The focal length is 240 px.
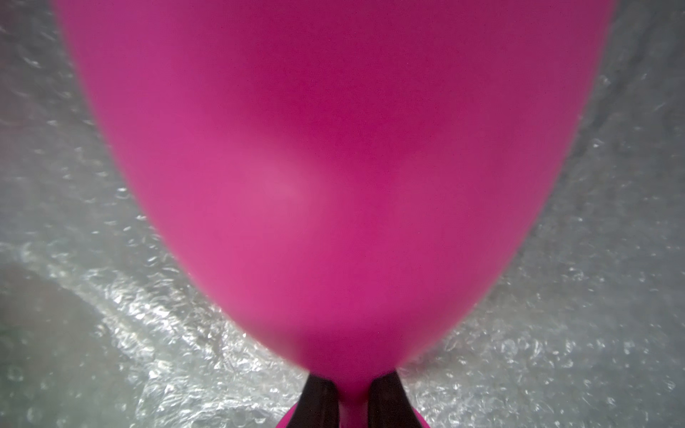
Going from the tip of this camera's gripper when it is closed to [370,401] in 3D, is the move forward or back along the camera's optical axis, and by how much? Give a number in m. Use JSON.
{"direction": "back", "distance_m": 0.030}

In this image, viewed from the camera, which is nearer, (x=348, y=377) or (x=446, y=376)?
(x=348, y=377)

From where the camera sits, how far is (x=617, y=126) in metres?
0.091

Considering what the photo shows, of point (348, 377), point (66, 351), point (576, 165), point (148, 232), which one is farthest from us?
point (66, 351)

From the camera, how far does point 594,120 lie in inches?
3.60

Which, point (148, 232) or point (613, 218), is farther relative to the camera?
point (148, 232)

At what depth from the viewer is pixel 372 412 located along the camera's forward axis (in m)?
0.061

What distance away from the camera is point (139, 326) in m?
0.131

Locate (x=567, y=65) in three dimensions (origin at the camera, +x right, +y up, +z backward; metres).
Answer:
(0.080, 0.050, -0.088)

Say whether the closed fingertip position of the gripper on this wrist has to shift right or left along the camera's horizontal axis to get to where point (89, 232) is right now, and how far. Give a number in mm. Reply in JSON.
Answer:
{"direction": "left", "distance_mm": 132}

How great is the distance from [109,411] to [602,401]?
0.271 meters

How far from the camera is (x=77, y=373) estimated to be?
0.471 feet

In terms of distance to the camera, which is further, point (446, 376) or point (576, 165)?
point (446, 376)

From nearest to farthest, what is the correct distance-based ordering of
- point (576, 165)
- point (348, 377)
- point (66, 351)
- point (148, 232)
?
1. point (348, 377)
2. point (576, 165)
3. point (148, 232)
4. point (66, 351)

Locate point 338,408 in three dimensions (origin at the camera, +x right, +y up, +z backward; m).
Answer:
(-0.003, -0.053, -0.069)

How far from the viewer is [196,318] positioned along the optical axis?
126 millimetres

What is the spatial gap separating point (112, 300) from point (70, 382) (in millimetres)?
68

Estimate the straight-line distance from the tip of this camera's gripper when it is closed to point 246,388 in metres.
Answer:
0.080

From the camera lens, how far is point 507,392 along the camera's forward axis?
0.388 ft

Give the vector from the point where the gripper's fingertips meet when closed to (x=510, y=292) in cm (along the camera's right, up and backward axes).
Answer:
(7.2, 1.7, -1.3)

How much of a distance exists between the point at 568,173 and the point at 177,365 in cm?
21.0

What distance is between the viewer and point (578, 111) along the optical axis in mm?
91

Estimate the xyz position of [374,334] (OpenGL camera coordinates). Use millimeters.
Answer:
(10, -44, -92)

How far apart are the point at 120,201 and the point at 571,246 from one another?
0.676ft

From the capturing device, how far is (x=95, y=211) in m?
0.119

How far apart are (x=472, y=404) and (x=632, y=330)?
0.254 feet
